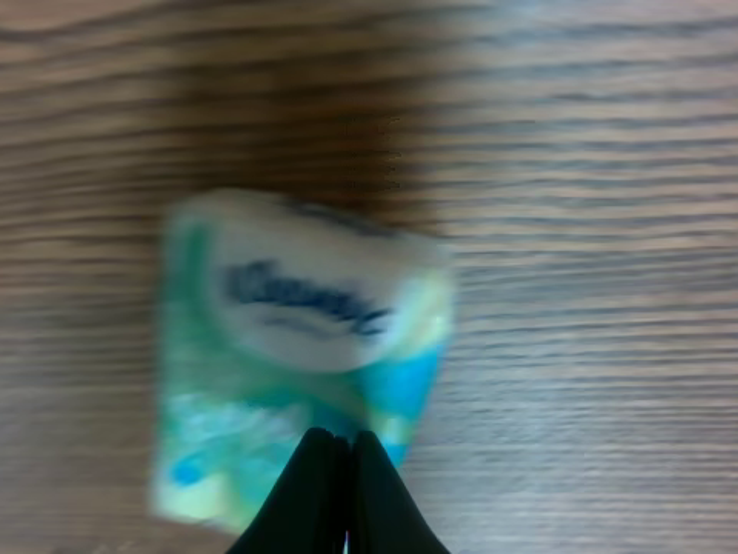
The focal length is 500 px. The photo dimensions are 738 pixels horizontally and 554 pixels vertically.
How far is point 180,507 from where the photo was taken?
0.360 ft

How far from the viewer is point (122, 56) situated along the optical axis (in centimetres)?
9.7

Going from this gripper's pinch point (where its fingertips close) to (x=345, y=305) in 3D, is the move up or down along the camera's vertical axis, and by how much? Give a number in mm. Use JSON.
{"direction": "up", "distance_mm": 29}

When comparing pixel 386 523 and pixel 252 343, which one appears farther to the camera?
pixel 252 343

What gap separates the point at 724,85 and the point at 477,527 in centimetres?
12.3

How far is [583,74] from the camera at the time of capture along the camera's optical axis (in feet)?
0.313

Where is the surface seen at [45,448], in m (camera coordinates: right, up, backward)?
(-0.096, -0.051, -0.142)

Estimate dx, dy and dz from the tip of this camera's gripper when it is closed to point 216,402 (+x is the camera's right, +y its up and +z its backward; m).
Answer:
(-0.024, 0.009, -0.005)

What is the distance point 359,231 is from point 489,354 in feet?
0.156

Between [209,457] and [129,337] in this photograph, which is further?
[129,337]

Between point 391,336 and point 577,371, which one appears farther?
point 577,371

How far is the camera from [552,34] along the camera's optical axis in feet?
0.305

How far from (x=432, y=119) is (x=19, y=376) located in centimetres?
12.8

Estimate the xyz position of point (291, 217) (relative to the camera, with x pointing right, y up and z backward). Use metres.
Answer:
(-0.015, 0.011, -0.095)

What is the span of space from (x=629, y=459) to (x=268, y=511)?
0.352ft

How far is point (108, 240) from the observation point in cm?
11.4

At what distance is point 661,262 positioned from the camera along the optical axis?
0.360ft

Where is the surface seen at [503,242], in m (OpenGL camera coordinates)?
(0.029, 0.007, -0.110)

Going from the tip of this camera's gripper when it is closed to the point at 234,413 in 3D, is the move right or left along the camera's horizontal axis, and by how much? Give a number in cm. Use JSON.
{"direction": "left", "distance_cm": 2.1}

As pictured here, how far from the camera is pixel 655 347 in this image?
118mm

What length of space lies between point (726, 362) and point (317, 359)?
0.095 m

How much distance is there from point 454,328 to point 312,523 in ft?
0.218

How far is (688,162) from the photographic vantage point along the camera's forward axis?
0.101 m

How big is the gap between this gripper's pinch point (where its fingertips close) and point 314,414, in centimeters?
0.9

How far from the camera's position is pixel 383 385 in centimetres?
9.6

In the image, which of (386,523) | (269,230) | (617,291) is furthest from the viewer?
(617,291)

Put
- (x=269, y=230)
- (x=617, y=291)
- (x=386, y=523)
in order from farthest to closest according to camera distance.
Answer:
1. (x=617, y=291)
2. (x=269, y=230)
3. (x=386, y=523)
